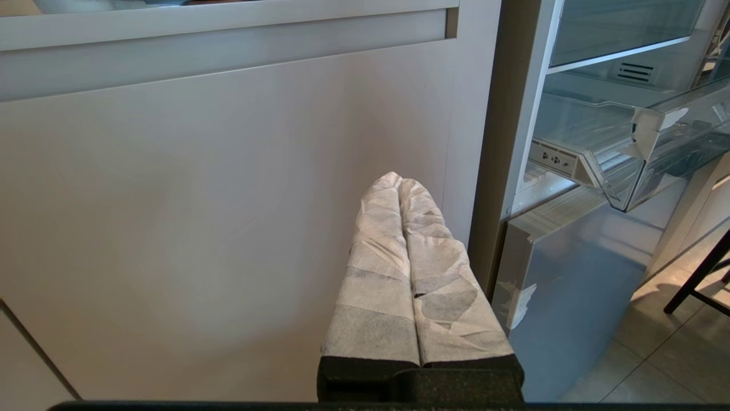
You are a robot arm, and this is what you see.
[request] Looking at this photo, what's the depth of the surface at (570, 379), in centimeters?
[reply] approximately 108.9 cm
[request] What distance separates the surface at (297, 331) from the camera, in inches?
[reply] approximately 19.2 in
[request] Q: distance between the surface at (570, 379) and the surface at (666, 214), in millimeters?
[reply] approximately 556 mm
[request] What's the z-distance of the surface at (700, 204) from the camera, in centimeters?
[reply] approximately 133.0 cm
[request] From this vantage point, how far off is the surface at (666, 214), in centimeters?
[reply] approximately 85.2 cm
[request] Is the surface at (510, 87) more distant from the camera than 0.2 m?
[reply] yep
